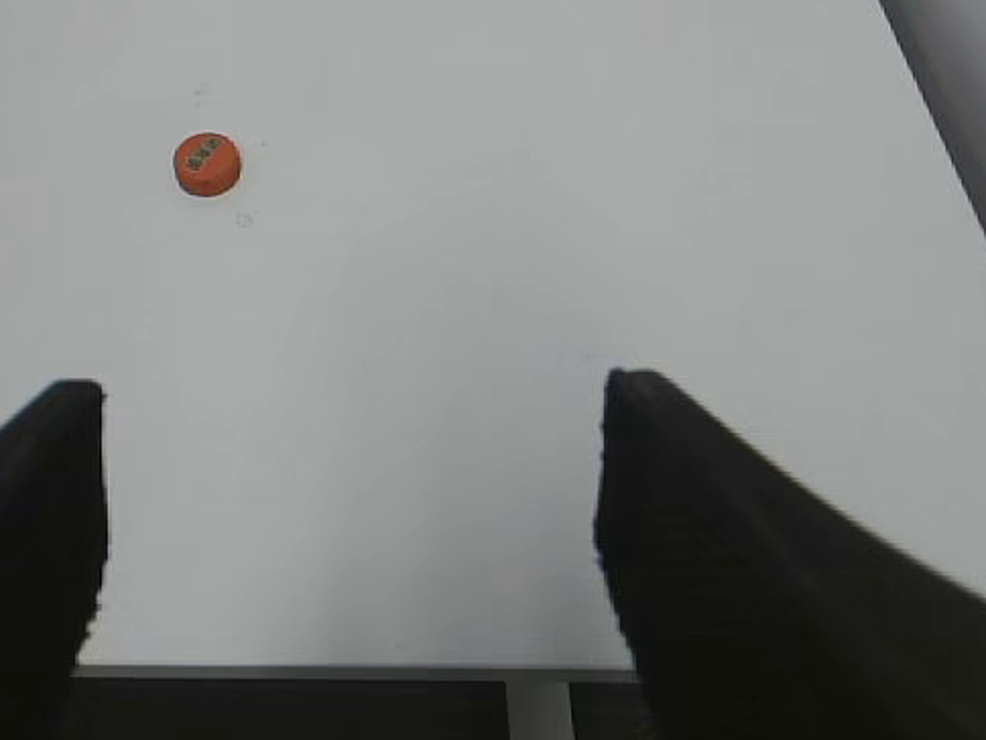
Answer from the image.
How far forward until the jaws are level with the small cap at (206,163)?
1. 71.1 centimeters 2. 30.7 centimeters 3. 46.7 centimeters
2
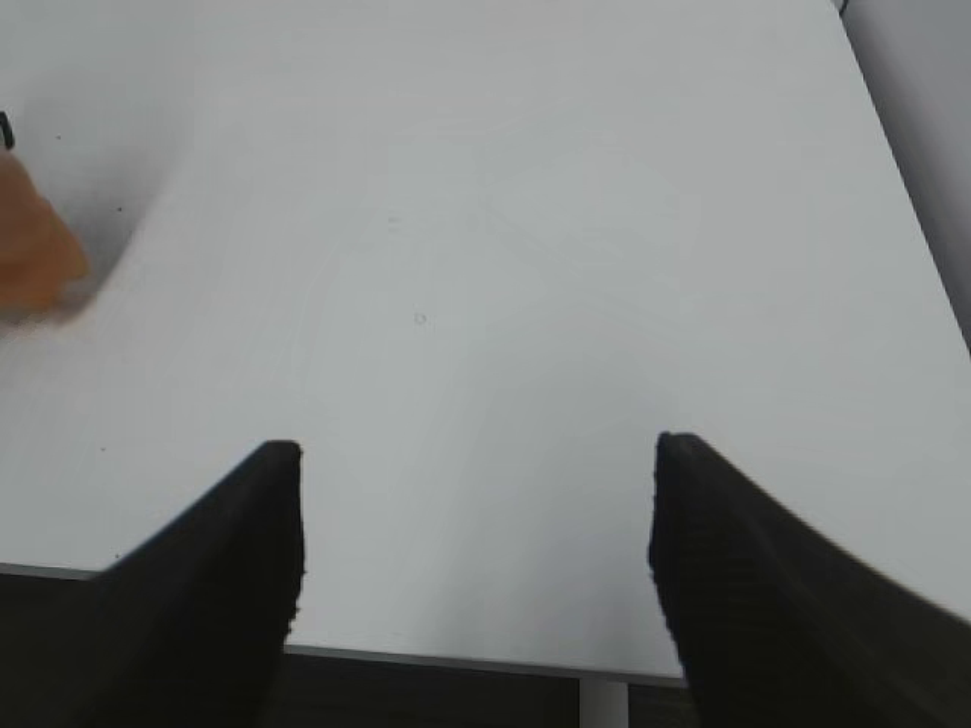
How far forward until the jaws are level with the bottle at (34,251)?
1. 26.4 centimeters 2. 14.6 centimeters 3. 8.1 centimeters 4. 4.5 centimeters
1
